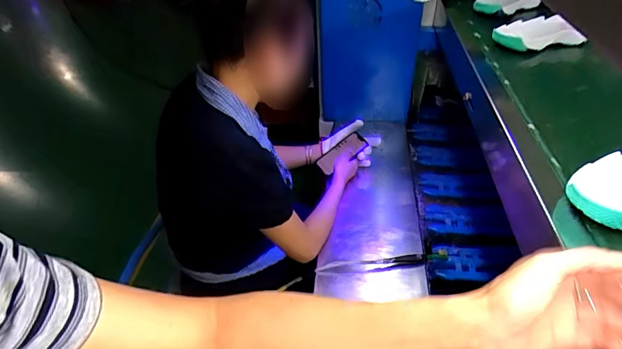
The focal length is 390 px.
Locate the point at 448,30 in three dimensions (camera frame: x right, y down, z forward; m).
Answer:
(0.391, -0.405, 1.092)

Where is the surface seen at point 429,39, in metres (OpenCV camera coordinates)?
(0.344, -0.386, 1.119)

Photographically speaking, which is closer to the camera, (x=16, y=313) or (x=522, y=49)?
(x=16, y=313)

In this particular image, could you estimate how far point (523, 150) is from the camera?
0.96m

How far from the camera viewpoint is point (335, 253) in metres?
0.89

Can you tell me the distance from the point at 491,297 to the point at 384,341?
3.47 inches

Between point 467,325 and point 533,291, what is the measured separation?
0.05 metres

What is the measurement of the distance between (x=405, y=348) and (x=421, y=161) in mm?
982

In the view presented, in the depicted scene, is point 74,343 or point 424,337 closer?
point 74,343

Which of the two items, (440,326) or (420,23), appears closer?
(440,326)

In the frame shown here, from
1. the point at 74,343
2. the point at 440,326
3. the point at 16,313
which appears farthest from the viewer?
the point at 440,326

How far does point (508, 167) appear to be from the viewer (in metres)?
1.00

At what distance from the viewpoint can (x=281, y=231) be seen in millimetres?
770

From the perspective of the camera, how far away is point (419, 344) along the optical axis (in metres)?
0.28

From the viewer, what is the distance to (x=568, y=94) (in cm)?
61.6

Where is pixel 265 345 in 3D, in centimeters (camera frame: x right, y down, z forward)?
(-3.6, 14.3, 32.7)

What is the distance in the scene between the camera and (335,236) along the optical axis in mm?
911

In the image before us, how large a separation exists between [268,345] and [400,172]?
47.97 inches

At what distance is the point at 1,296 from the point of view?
0.22 metres

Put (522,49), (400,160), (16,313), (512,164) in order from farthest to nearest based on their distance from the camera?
(400,160) > (512,164) > (522,49) > (16,313)

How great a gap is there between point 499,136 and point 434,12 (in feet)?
1.24

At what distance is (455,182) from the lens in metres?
1.08

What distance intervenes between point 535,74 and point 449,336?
670 millimetres
